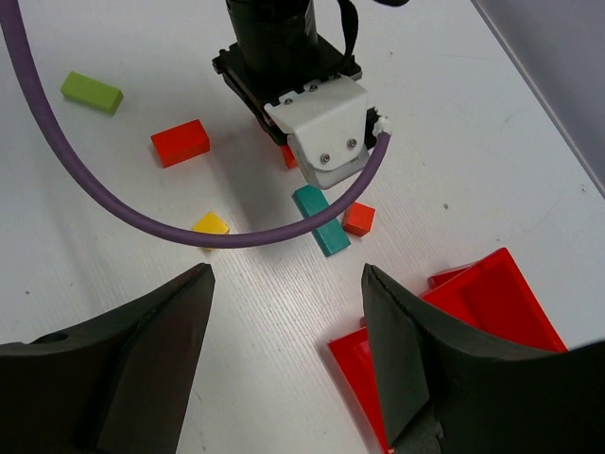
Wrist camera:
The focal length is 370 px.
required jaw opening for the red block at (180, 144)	3.2 centimeters.
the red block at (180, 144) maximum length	5.0 centimeters.
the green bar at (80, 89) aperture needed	2.7 centimeters.
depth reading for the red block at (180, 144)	35.4 centimeters.
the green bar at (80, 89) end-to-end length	5.5 centimeters.
